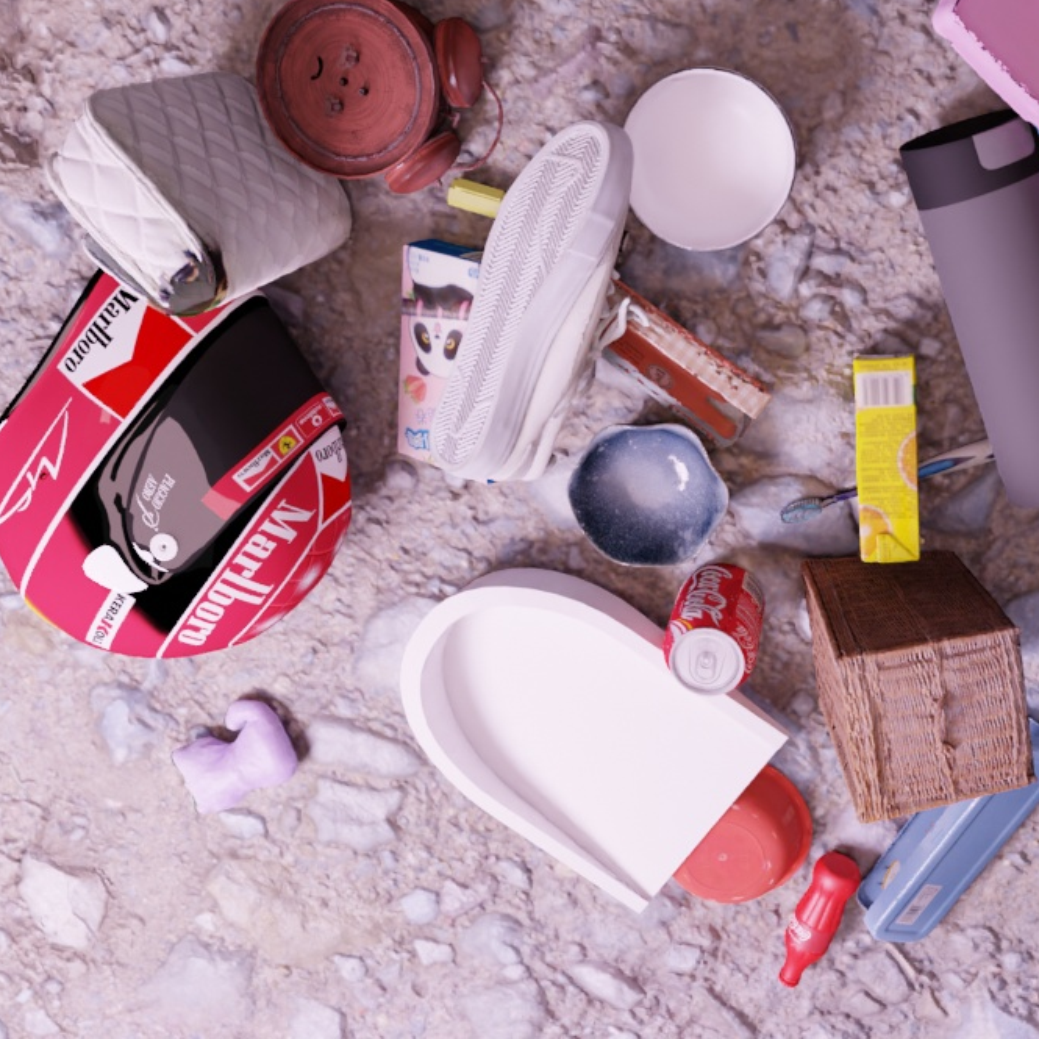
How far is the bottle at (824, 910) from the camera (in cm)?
111.5
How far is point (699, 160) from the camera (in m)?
0.884
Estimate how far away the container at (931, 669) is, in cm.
94.4
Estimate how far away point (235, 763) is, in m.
1.128
